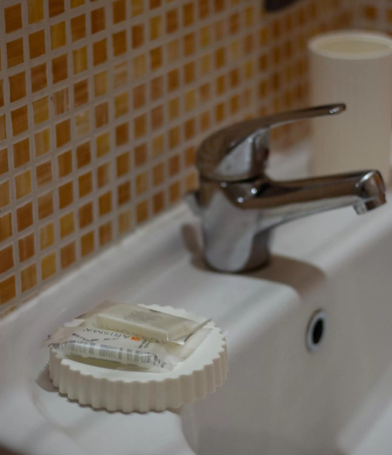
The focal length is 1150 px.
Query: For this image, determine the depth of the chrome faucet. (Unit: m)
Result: 0.870
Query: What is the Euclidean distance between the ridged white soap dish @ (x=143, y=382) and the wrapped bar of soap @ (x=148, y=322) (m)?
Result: 0.050
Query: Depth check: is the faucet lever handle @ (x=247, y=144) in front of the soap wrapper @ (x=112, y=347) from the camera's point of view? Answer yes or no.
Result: No
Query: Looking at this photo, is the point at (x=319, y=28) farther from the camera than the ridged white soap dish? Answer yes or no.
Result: Yes
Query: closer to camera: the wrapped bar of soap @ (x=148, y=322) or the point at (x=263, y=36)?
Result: wrapped bar of soap @ (x=148, y=322)
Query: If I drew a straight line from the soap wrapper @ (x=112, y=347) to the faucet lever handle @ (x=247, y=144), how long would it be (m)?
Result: 0.207
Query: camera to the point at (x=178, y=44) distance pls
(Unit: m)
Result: 0.920
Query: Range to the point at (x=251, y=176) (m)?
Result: 0.871
